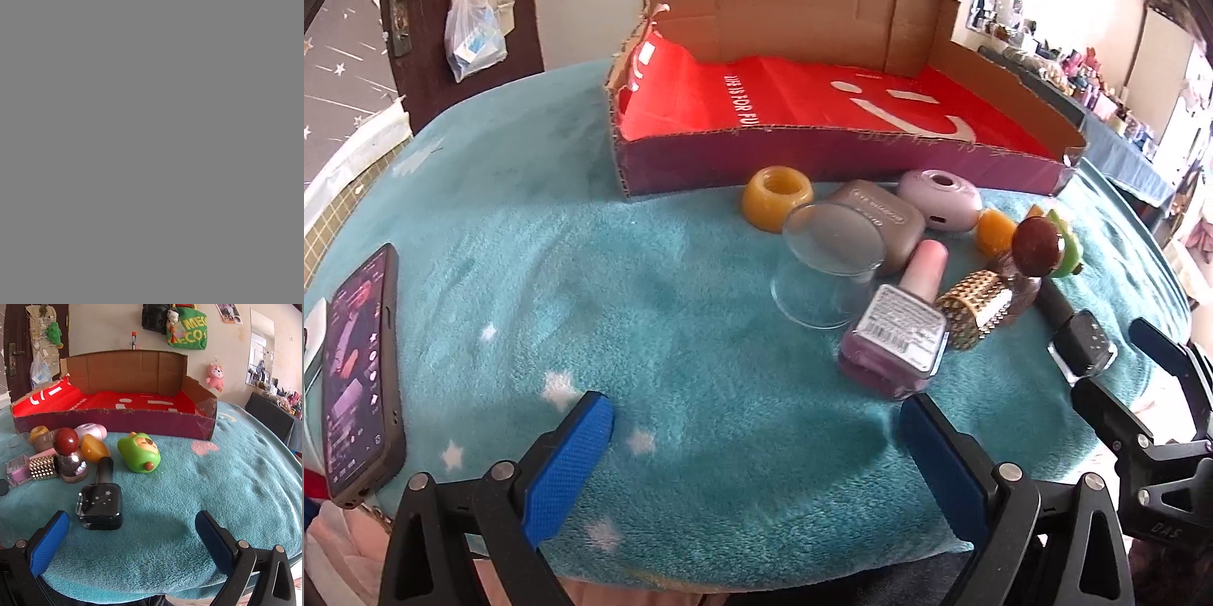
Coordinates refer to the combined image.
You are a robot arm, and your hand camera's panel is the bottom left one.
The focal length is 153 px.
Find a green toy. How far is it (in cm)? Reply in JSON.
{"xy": [138, 452], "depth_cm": 14.4}
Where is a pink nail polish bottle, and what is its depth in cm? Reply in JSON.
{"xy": [18, 469], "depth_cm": 13.7}
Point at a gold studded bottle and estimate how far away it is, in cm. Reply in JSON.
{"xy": [43, 467], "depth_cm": 13.9}
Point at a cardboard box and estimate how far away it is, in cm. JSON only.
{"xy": [116, 420], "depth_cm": 20.9}
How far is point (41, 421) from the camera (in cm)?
21.6
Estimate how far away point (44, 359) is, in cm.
83.8
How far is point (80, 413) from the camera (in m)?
0.201
